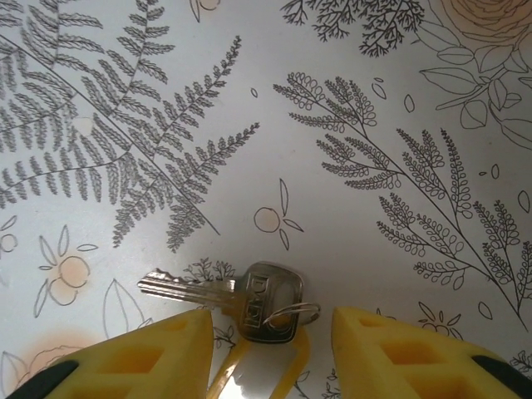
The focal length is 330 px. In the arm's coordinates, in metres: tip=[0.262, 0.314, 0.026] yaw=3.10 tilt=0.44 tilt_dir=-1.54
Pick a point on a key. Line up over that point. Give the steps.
Key: at (268, 287)
Going straight down, the gripper lands at: (273, 311)
Offset right in the picture ≈ -0.001 m
Offset up in the picture ≈ 0.008 m
Picture right, in the arm's axes = (cos(yaw), sin(yaw)) = (cos(3.10), sin(3.10)) = (-0.999, 0.042)
Picture up, in the arm's axes = (-sin(yaw), cos(yaw)) = (-0.042, -0.999)
Move = offset right × picture right + offset up × picture up = -0.001 × (-0.999, 0.042) + 0.008 × (-0.042, -0.999) = (0.001, -0.008) m
Goal = tip + move = (0.262, 0.314) + (0.001, -0.008) = (0.263, 0.306) m
Length of the move = √(0.001² + (-0.008)²) = 0.008 m
Lined up to begin with (within 0.02 m)? 0.008 < 0.02, so yes
